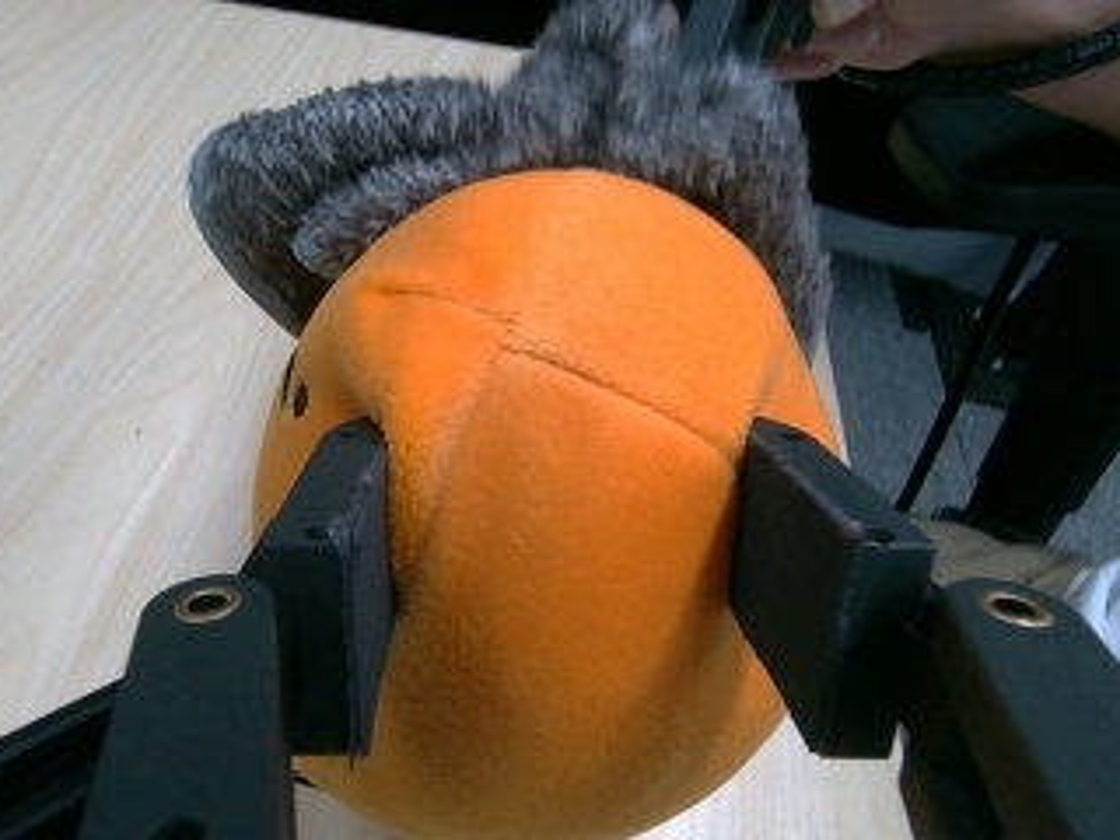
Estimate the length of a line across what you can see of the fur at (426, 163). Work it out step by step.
Physical size ~ 11.1 cm
Edges: (198, 153), (806, 181)
Size in pixels = sqrt((806 - 198)**2 + (181 - 153)**2) = 609 px
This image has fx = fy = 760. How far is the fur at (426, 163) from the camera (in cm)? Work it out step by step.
Depth = focal length * physical size / size in pixels = 760 * 11.1 / 609 = 13.9 cm
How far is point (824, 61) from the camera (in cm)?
23.6
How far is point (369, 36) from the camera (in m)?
0.464
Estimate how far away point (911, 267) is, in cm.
145.7
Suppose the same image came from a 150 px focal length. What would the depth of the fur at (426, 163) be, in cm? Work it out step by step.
Depth = focal length * physical size / size in pixels = 150 * 11.1 / 609 = 2.7 cm
